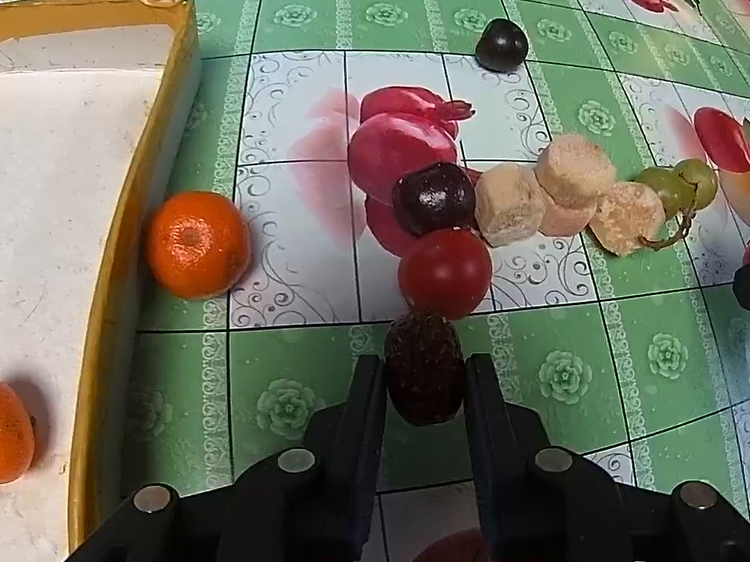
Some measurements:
[request] Which side of the orange near column 197, row 249 would you tap to send it away from the middle of the picture, left or right?
[reply] right
[request] Which side of the dark brown wrinkled fruit near column 422, row 344 is the inner side, facing the orange near column 197, row 249, in the image, left or right?
[reply] left
[request] In OpenGL-style texture coordinates with v = 0 at the bottom of the image, which has the smaller v, the orange near column 197, row 249 or the dark brown wrinkled fruit near column 422, row 344?
[reply] the dark brown wrinkled fruit
